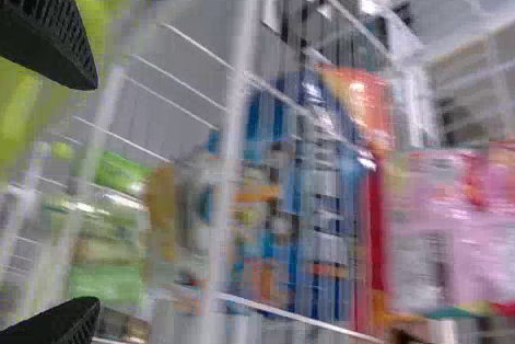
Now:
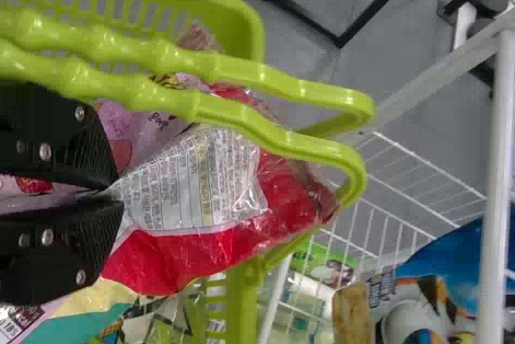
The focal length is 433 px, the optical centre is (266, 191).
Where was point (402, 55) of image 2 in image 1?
[216, 14]
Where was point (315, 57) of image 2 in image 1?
[129, 6]
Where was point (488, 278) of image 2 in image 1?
[236, 74]
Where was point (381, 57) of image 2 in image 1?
[195, 14]
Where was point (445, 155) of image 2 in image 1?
hidden
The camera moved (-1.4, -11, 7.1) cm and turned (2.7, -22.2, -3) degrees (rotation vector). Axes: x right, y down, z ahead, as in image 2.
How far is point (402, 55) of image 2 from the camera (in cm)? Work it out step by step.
Match in image 1: (216, 14)
Lens distortion: small
With the camera's turn undone = (216, 14) rotated by (-2.7, 22.2, 3) degrees = (396, 34)
Shift in y = 34 − 55 = -21 px
Pixels from centre = 34 − 191 = -157 px
Depth = (focal length × move down − pixels from centre × move ahead) / shift = (433 × (-11) − (-157) × 7.1) / (-21) = (-4763 − (-1114.7)) / (-21) = -3648.3 / (-21) = 173.7 cm
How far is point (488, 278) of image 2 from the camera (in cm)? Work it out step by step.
Match in image 1: (236, 74)
Lens distortion: small
With the camera's turn undone = (236, 74) rotated by (-2.7, 22.2, 3) degrees = (414, 93)
Shift in y = 93 − 278 = -185 px
Pixels from centre = 93 − 191 = -98 px
Depth = (focal length × move down − pixels from centre × move ahead) / shift = (433 × (-11) − (-98) × 7.1) / (-185) = (-4763 − (-695.8)) / (-185) = -4067.2 / (-185) = 22.0 cm
